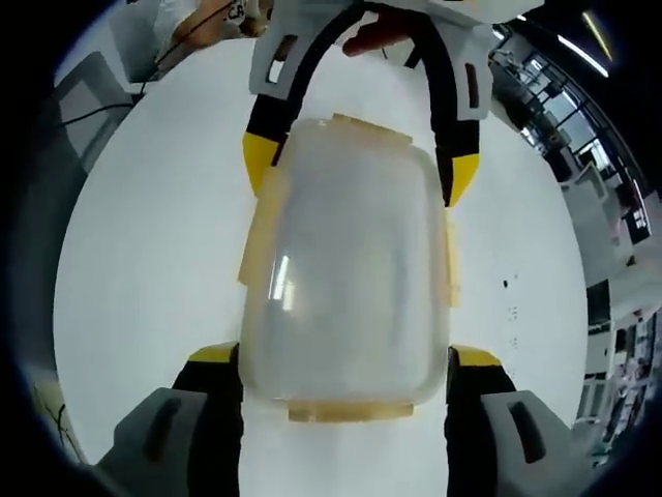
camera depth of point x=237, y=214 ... 7 in
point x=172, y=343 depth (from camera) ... 5 in
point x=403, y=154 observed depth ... 6 in
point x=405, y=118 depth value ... 11 in
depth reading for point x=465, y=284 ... 8 in
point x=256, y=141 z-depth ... 4 in
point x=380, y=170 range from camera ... 6 in
